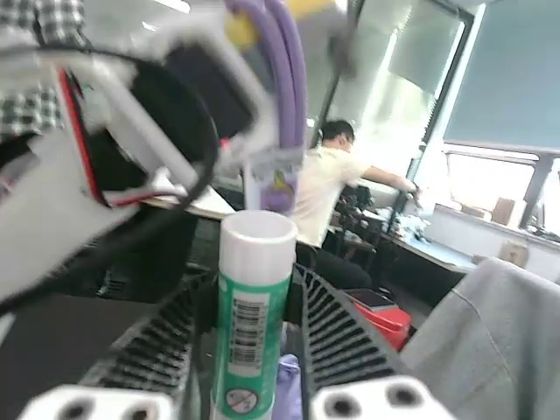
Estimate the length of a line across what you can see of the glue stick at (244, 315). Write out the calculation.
Real span: about 1.9 cm
Opposite edges: (218, 314), (282, 317)
Apparent span = sqrt((282 - 218)^2 + (317 - 314)^2) = 64 px
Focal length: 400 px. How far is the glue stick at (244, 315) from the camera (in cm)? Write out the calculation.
Depth = focal length * real span / apparent span = 400 * 1.9 / 64 = 11.9 cm
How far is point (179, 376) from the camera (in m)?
0.083
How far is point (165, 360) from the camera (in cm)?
8.7
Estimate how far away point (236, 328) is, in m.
0.113
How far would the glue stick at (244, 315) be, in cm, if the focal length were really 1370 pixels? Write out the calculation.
Depth = focal length * real span / apparent span = 1370 * 1.9 / 64 = 40.7 cm
